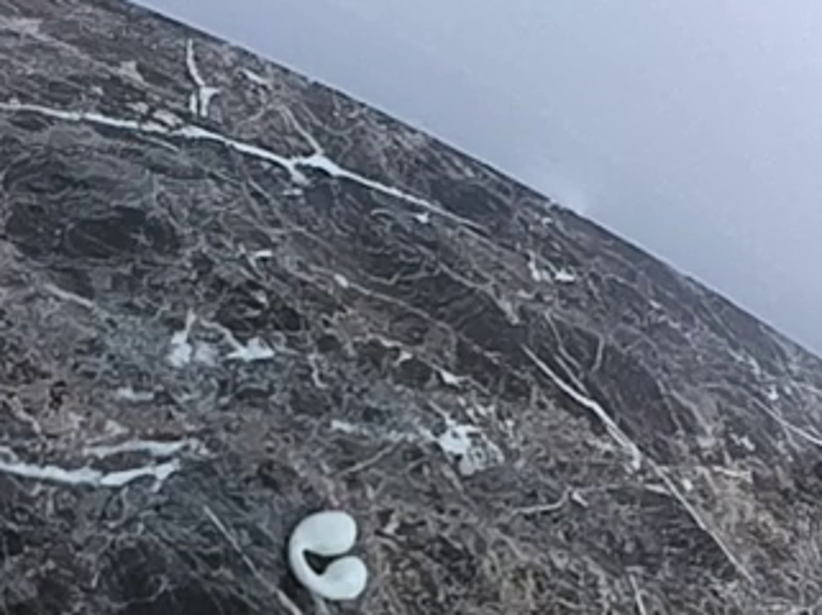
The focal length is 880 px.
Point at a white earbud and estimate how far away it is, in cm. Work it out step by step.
Position in the image: (323, 534)
Opposite edges: (315, 513), (335, 598)
Span in the image = √((335 - 315)² + (598 - 513)²) = 87 px
Real span ≈ 2.6 cm
Depth = focal length · real span / span in the image = 880 · 2.6 / 87 = 26.3 cm
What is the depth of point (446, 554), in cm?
30.3
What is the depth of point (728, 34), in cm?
51.0
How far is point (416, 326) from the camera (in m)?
0.374
